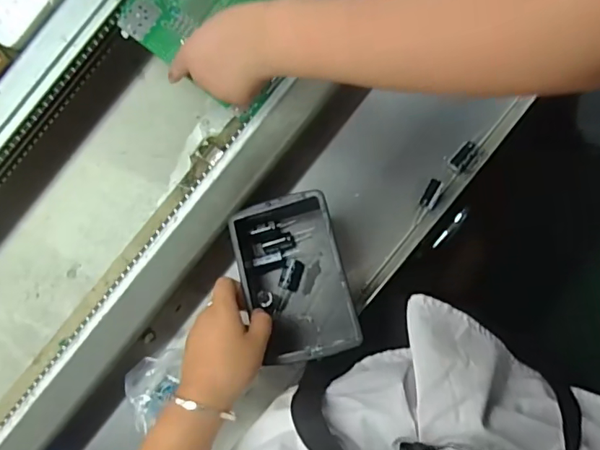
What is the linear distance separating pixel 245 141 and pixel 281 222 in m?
0.092

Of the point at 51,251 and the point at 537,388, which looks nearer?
the point at 537,388

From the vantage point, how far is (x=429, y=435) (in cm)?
32.3

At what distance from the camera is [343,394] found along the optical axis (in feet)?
1.211

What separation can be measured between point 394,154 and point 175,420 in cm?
37.1

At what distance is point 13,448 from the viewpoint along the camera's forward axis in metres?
0.474

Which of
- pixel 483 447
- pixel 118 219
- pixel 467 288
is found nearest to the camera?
pixel 483 447

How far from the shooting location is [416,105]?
22.33 inches

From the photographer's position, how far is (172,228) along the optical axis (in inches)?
18.96

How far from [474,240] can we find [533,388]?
0.632 meters

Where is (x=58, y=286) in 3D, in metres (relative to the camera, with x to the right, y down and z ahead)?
(-0.311, 0.079, 0.600)

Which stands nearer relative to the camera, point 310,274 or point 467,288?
point 310,274

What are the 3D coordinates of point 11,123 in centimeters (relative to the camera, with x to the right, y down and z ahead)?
(-30.2, -10.6, 47.4)

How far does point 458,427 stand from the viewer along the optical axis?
1.046 ft

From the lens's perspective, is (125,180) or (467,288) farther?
(467,288)

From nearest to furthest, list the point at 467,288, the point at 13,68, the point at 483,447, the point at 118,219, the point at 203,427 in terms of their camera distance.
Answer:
1. the point at 483,447
2. the point at 203,427
3. the point at 13,68
4. the point at 118,219
5. the point at 467,288

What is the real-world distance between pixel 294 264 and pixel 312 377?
4.37 inches

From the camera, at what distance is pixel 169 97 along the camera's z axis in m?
0.593

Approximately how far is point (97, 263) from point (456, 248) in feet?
2.178

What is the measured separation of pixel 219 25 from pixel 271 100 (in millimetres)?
110

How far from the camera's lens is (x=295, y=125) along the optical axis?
0.478 meters

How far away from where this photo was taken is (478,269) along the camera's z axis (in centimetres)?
100.3

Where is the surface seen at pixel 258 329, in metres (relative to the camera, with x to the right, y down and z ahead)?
(-0.037, 0.089, 0.425)
